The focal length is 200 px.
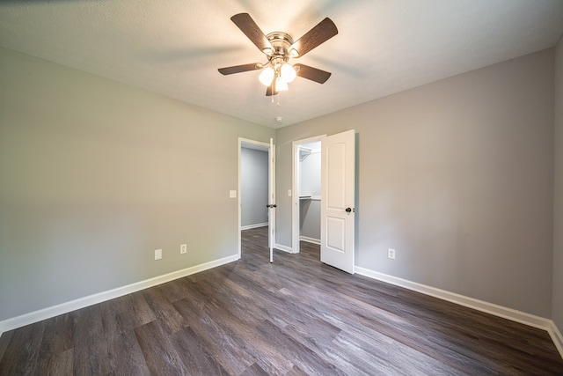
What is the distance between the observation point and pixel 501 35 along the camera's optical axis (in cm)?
160

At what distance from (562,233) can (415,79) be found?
1.87 m

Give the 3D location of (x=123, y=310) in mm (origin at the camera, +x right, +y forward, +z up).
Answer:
(-1618, 2045, -1253)

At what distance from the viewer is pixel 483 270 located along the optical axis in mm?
2033

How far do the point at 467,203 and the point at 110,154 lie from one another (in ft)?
12.9

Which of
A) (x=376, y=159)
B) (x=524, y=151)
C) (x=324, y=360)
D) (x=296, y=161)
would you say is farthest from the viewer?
(x=296, y=161)

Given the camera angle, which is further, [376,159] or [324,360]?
[376,159]

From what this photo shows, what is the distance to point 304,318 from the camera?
1934 millimetres

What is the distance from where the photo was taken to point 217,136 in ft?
10.5

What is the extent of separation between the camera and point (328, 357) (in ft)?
4.91

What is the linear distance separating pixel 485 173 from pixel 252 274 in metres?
2.99

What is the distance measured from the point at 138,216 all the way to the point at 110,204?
308 millimetres

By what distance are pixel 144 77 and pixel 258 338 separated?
288 cm

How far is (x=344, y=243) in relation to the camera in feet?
9.87

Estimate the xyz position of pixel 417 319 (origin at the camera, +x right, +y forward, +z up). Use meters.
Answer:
(1.31, 1.92, -1.26)

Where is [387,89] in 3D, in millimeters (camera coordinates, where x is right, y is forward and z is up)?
(1322, 2488, 1229)

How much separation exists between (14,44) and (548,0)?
406 centimetres

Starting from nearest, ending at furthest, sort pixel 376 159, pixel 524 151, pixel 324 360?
1. pixel 324 360
2. pixel 524 151
3. pixel 376 159

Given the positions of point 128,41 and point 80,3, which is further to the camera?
point 128,41

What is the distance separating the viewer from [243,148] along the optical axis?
233 inches

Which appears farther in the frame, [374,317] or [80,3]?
[374,317]

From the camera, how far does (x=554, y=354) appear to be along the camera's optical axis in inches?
59.2

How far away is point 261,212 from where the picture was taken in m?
6.41
